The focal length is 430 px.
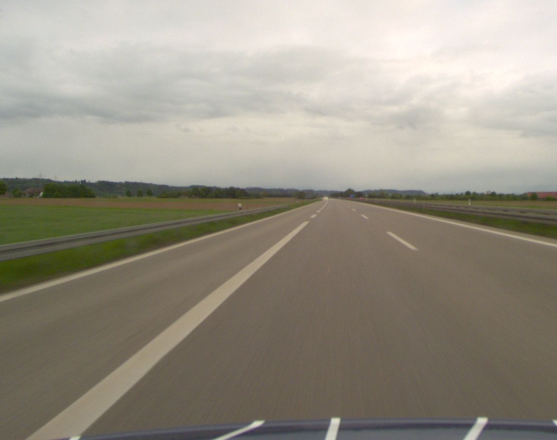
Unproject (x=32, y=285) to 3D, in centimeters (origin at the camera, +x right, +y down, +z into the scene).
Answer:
(-491, 131, 973)

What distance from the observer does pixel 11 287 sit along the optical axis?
9.34m

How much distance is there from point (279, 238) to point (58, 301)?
10389mm

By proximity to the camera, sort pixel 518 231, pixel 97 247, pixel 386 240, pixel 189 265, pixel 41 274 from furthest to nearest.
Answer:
pixel 518 231
pixel 386 240
pixel 97 247
pixel 189 265
pixel 41 274

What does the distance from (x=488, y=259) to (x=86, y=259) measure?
10067 mm

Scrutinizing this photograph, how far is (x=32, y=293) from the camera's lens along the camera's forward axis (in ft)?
29.5

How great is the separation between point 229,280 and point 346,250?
512 cm

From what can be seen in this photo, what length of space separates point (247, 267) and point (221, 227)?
12.3 metres

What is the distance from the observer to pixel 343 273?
368 inches

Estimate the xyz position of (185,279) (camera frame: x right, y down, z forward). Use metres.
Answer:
(-1.86, 1.24, 9.53)

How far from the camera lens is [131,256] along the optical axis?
1373 centimetres

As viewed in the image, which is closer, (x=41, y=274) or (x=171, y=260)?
(x=41, y=274)

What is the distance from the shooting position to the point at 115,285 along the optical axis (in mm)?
9355

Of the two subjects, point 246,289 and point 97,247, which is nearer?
point 246,289

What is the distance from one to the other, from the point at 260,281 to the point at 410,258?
419 cm

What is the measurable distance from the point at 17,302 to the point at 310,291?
16.6 ft

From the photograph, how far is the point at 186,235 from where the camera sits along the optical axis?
1882cm

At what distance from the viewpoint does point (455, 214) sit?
27.3 meters

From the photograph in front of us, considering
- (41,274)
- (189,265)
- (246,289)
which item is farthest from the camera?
(189,265)

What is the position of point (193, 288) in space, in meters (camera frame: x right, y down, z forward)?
(-1.52, 1.28, 8.52)

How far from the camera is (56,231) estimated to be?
2749cm

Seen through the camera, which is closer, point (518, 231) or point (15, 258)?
point (15, 258)

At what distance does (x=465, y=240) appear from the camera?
1419cm
